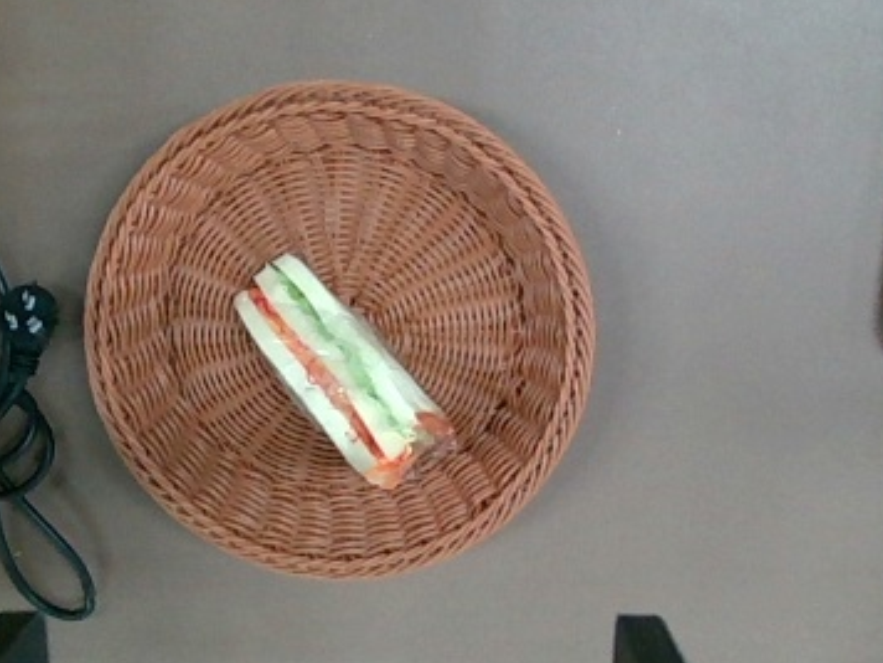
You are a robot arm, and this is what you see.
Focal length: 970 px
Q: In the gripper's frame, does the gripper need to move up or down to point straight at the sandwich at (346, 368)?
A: down
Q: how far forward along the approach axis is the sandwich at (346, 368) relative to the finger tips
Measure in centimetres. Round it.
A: approximately 35 centimetres
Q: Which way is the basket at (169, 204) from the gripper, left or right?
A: left
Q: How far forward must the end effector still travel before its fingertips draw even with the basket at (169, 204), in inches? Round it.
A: approximately 16 inches
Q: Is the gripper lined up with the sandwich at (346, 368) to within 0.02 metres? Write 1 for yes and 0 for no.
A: 0
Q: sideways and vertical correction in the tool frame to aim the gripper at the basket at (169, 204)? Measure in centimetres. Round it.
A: 12 centimetres left and 5 centimetres up
